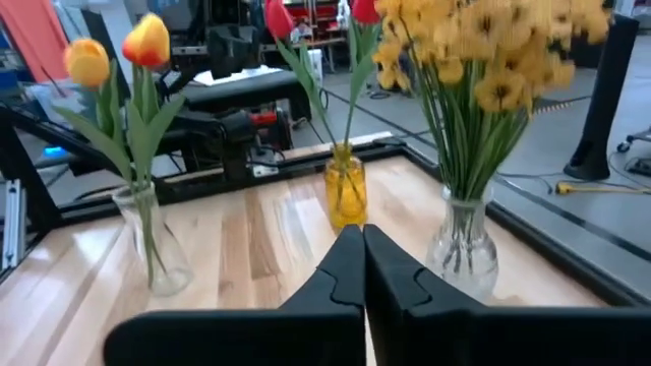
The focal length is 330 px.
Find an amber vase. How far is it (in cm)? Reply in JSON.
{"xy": [344, 167], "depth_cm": 50.2}
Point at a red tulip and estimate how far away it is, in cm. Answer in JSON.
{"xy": [277, 14], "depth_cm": 39.9}
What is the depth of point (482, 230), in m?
0.326
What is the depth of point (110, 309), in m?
0.419
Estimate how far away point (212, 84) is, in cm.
100.1
